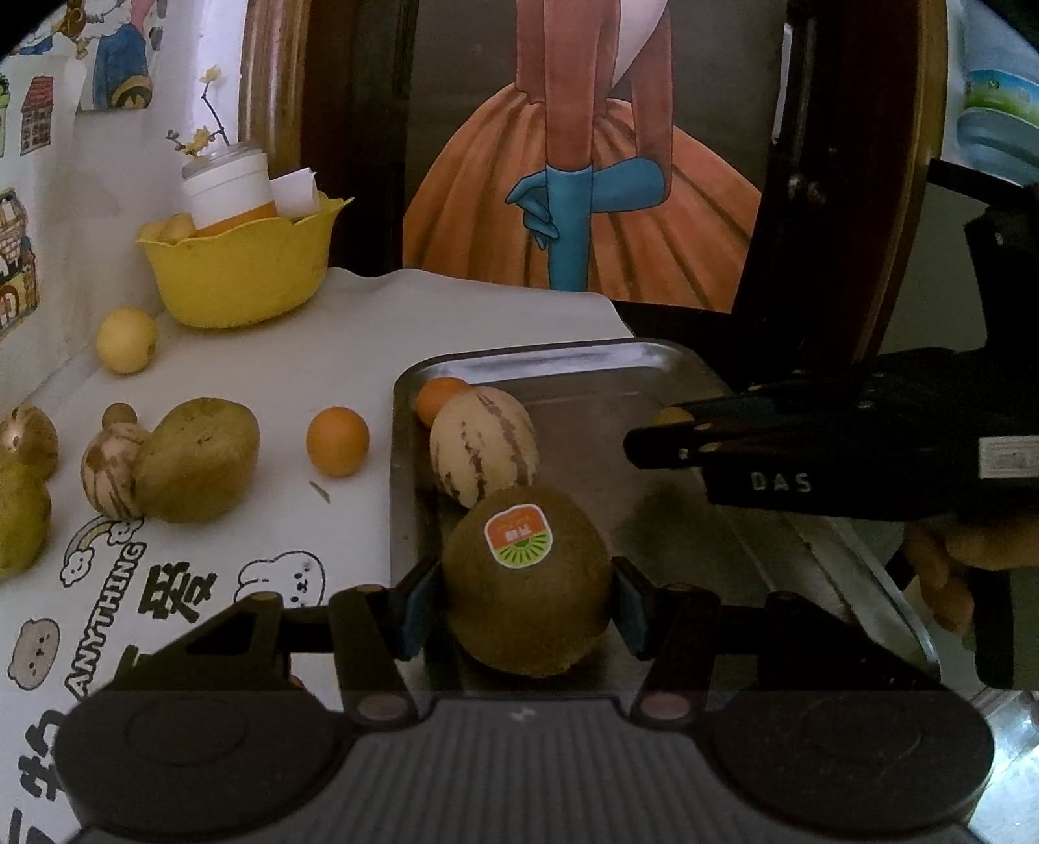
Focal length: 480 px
Which way do you tap the kiwi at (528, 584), left or right in this view, to open the gap between it and the lemon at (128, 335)? -> right
In a left-right mirrored copy of the photo, which side of the kiwi is the lemon on, left or right? -> right
If a horizontal line sweeps up the photo from its bottom edge, which would it touch first, the striped melon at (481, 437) or the kiwi? -> the kiwi
Compared with the kiwi, does the lemon need the focus ring turned more toward infinity? -> yes
